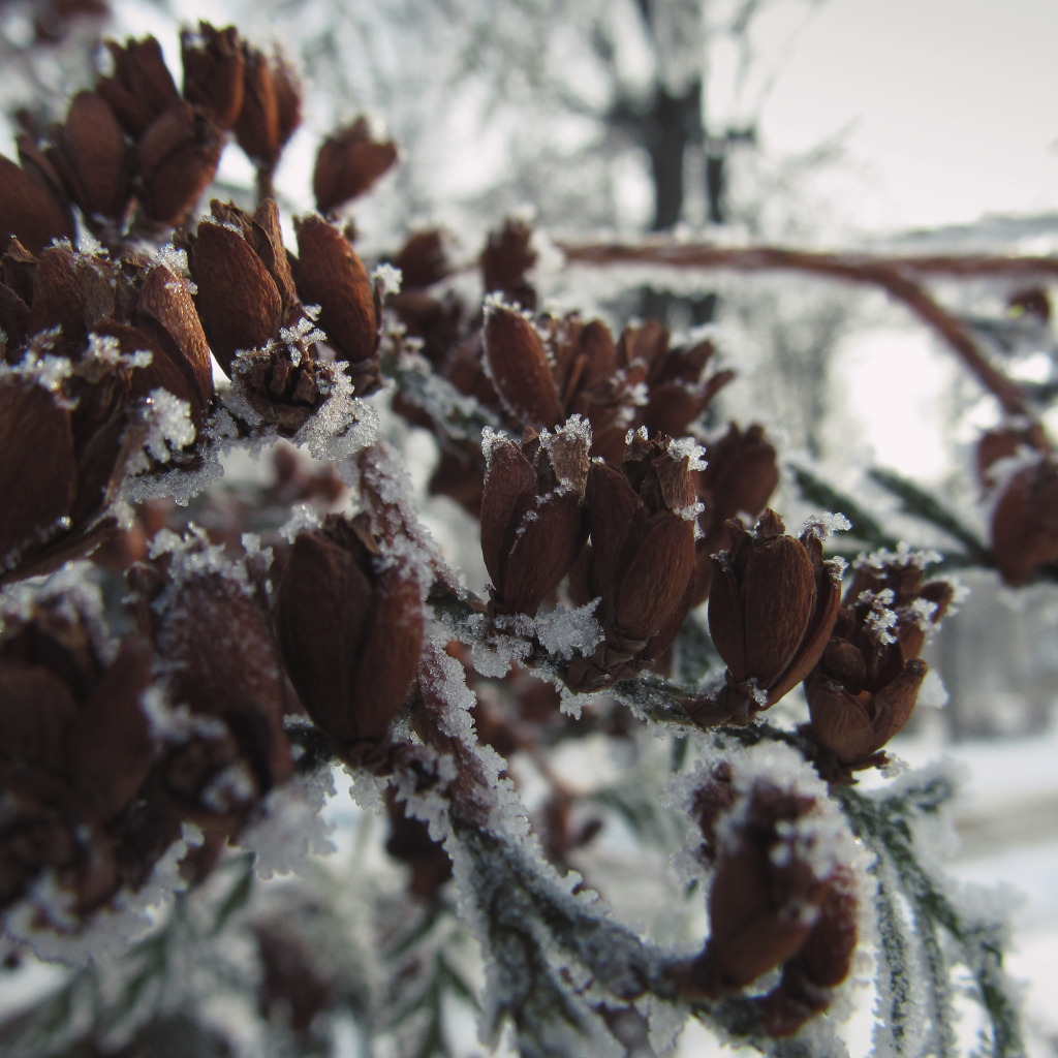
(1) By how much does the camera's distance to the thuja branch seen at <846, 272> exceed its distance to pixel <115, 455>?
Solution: about 2.0 in
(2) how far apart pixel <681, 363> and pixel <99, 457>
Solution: about 1.5 in
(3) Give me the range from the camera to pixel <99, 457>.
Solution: about 1.9 in
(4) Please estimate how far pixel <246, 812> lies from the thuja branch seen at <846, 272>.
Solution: about 3.0 in
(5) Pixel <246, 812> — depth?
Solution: about 1.7 in
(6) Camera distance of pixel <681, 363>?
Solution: about 2.8 in
